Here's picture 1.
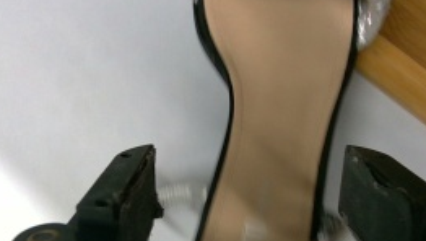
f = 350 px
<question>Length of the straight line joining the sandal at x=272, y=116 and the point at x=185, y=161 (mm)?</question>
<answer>67 millimeters</answer>
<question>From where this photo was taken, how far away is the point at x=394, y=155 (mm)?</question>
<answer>194 millimeters</answer>
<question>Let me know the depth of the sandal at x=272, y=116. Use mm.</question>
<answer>159 millimeters</answer>
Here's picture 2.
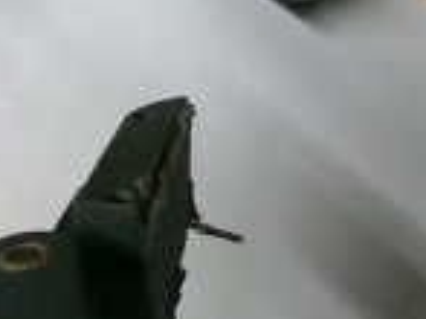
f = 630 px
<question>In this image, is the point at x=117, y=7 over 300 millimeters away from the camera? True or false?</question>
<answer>false</answer>
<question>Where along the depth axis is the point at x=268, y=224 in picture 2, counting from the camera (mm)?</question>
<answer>159 millimeters</answer>
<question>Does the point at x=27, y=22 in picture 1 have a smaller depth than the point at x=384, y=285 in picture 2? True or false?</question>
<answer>false</answer>
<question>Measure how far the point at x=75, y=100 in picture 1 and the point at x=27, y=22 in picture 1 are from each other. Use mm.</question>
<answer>59 millimeters</answer>
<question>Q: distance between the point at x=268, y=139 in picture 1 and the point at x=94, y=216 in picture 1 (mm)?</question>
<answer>104 millimeters</answer>
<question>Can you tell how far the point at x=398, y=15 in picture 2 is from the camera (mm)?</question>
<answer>169 millimeters</answer>
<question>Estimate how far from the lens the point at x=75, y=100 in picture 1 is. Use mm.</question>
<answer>216 millimeters</answer>
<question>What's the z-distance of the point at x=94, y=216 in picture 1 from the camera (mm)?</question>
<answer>68 millimeters</answer>
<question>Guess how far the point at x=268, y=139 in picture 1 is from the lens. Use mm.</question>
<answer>159 millimeters</answer>
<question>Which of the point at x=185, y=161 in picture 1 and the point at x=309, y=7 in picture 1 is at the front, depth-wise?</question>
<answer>the point at x=309, y=7 in picture 1</answer>
